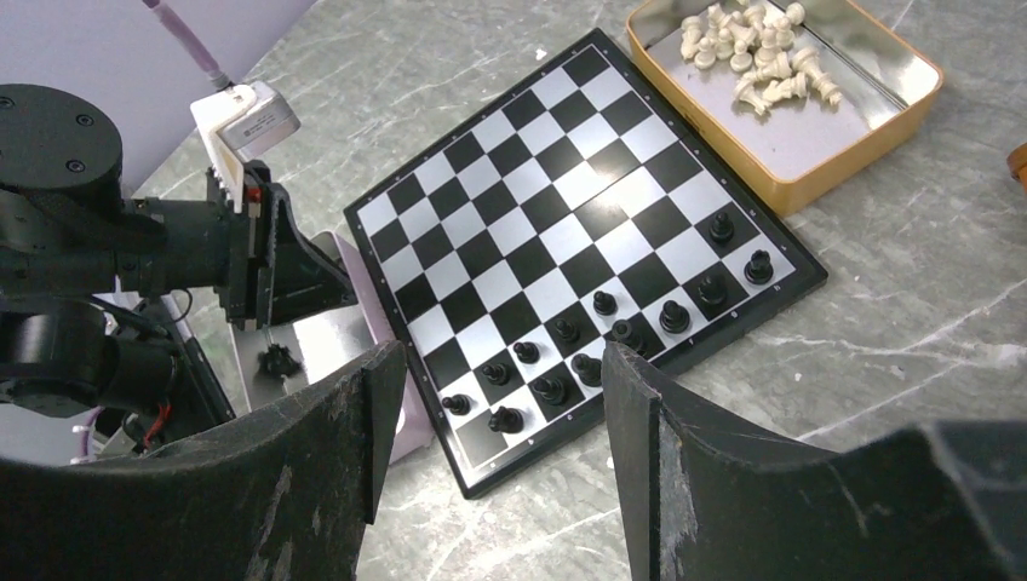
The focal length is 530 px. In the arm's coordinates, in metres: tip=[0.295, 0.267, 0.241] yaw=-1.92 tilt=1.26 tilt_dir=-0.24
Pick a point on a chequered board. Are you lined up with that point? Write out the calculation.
Chequered board: pixel (554, 206)
Spot straight below the gripper: (626, 432)
Offset right in the picture ≈ -0.042 m
Offset up in the picture ≈ 0.172 m
Picture right, in the arm's axes = (cos(yaw), sin(yaw)) = (cos(-1.92), sin(-1.92)) = (-0.342, -0.940)
Picture up, in the arm's axes = (-sin(yaw), cos(yaw)) = (0.940, -0.342)
Move = offset right · picture right + offset up · picture up = -0.042 · (-0.342, -0.940) + 0.172 · (0.940, -0.342) = (0.176, -0.019) m
Target = tip + move = (0.295, 0.267) + (0.176, -0.019) = (0.471, 0.248) m
Distance to move = √(0.176² + (-0.019)²) = 0.177 m
Lined up (within 0.02 m)? 0.177 ≥ 0.02, so no
